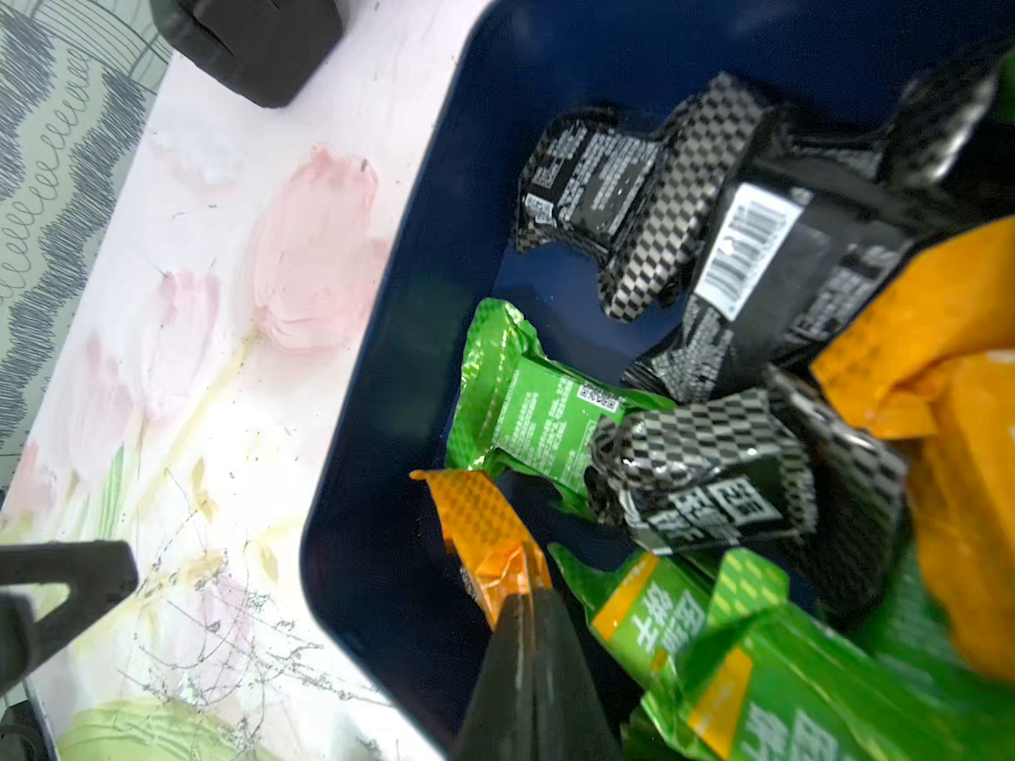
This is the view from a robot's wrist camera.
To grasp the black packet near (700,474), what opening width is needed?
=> Approx. 36 mm
